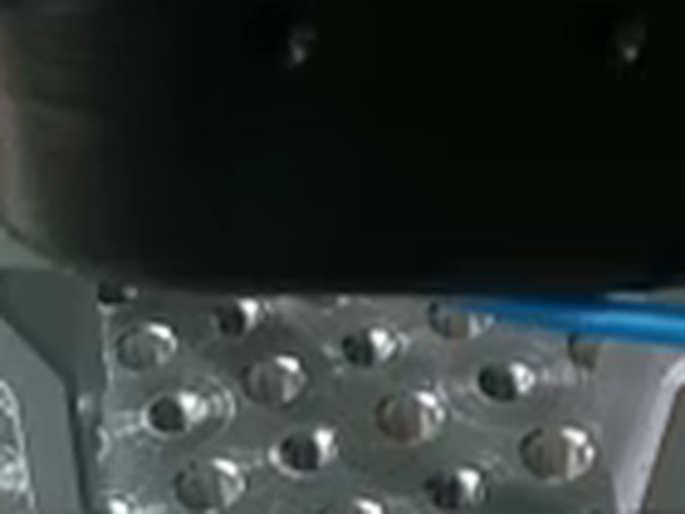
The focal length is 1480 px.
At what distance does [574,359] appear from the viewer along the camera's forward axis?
203mm

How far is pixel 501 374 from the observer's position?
0.202 m

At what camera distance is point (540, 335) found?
206mm

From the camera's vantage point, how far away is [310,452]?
19.3 cm

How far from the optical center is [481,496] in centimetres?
18.6

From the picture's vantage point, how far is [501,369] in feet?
0.664

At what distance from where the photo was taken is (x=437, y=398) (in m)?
0.199
